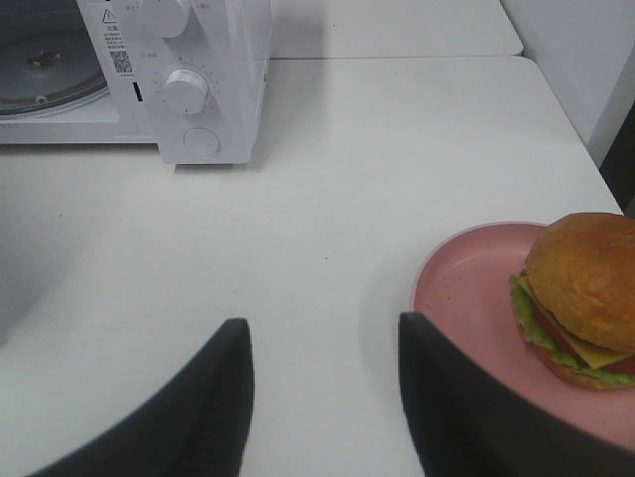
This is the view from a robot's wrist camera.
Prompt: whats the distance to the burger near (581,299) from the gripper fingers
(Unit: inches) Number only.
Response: 10.2

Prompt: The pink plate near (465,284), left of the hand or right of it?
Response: right

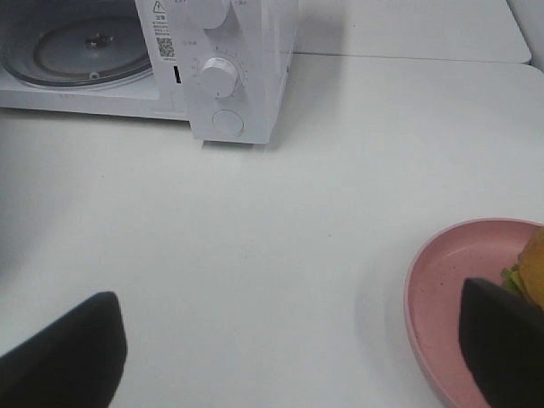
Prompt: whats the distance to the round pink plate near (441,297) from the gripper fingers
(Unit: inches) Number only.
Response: 12.1

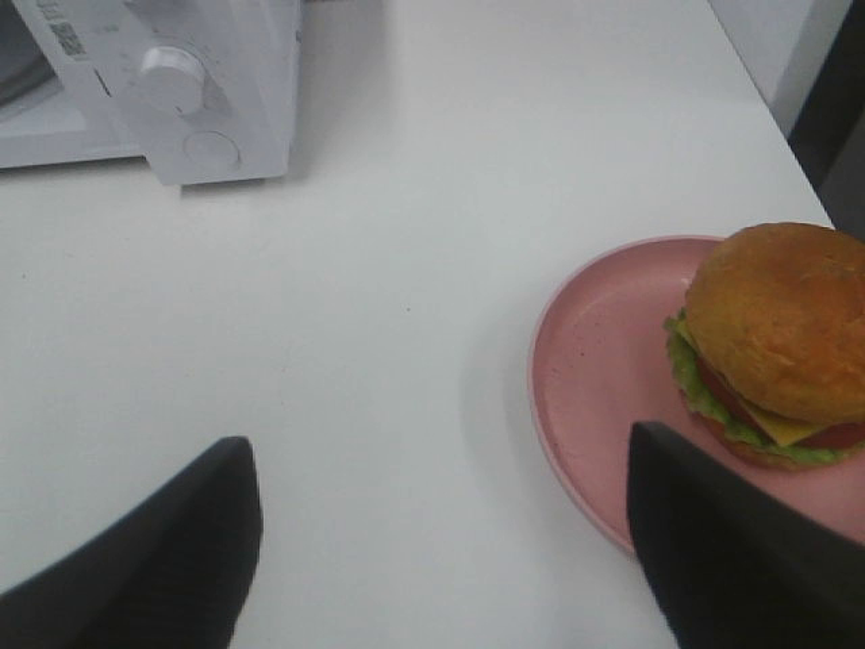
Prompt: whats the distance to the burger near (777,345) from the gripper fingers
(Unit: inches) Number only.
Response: 9.3

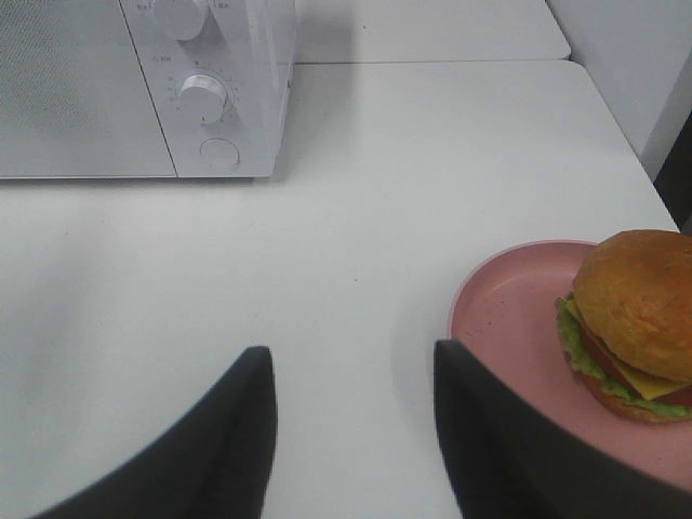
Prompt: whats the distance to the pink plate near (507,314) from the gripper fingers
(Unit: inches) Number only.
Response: 12.6

